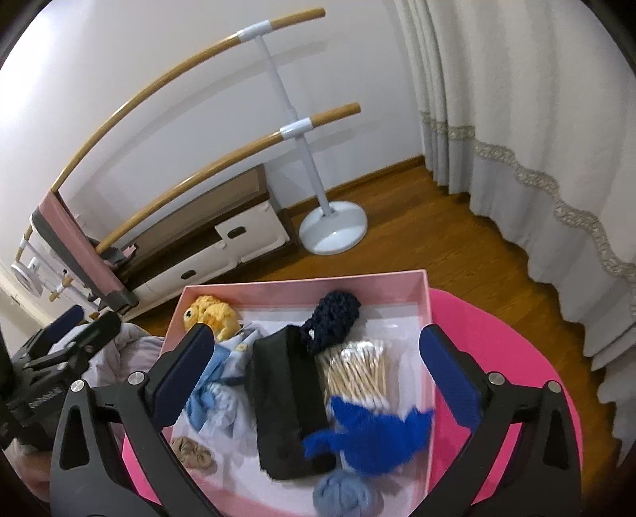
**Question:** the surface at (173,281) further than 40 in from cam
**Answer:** Yes.

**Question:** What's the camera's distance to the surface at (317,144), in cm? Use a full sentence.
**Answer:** Looking through the camera, the surface at (317,144) is about 130.5 cm away.

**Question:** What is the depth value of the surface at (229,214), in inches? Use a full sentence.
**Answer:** The surface at (229,214) sits 43.0 in from the camera.

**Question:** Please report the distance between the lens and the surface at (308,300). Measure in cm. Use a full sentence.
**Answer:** The camera is separated from the surface at (308,300) by 25.3 cm.

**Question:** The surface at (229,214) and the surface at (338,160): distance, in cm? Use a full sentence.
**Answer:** The surface at (229,214) and the surface at (338,160) sit about 73.7 cm from each other.

